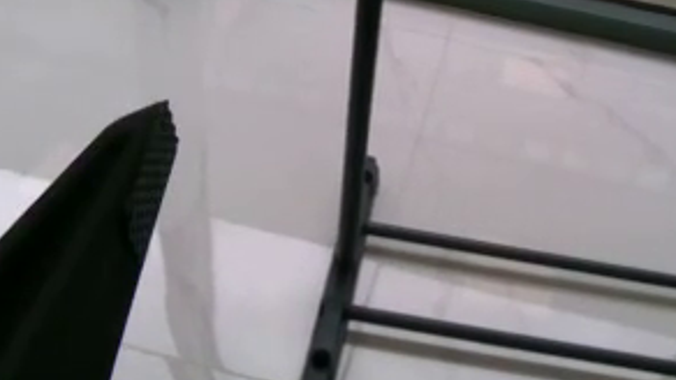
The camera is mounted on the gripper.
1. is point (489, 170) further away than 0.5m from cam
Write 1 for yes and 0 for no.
1
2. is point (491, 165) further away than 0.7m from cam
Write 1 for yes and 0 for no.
1
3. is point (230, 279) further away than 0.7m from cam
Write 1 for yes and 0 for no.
1
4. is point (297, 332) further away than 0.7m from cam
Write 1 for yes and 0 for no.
1
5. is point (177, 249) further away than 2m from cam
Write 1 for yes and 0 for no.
0
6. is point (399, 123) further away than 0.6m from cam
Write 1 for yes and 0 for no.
1
